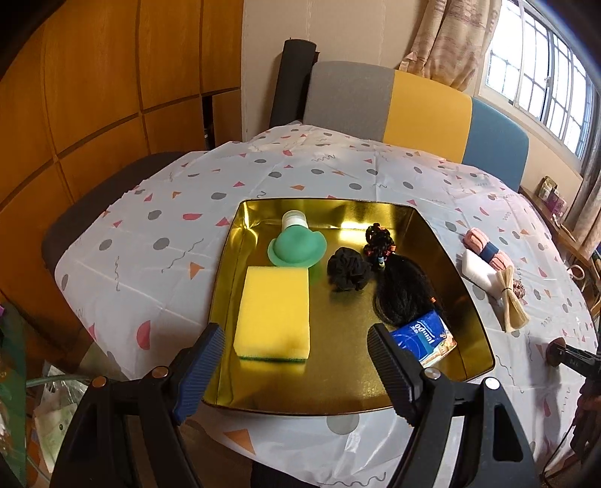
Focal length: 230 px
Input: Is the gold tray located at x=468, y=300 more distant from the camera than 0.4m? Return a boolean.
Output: false
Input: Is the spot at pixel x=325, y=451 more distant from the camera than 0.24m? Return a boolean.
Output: false
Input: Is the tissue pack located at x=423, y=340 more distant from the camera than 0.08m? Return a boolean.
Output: true
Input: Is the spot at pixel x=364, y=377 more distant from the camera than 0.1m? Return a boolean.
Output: true
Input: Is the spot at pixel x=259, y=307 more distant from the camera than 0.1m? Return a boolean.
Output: true
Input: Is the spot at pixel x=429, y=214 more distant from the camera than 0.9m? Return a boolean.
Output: false
